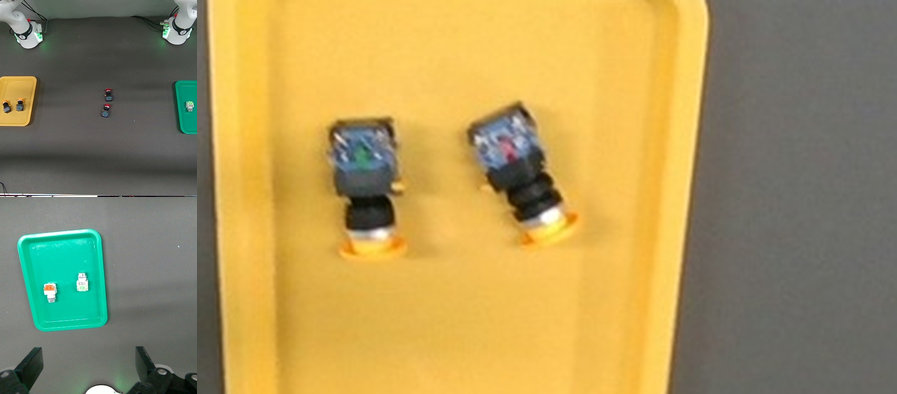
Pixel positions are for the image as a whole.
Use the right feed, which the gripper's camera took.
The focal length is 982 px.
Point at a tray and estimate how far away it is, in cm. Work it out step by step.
Position in the image: (433, 369)
Opposite edges: (217, 210), (686, 234)
Apparent size = √((686 - 217)² + (234 - 210)²) = 470 px
True size ≈ 26.9 cm
Depth = focal length × true size / apparent size = 982 × 26.9 / 470 = 56.2 cm
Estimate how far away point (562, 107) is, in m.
0.56
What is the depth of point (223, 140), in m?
0.55
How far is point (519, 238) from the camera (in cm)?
58.8
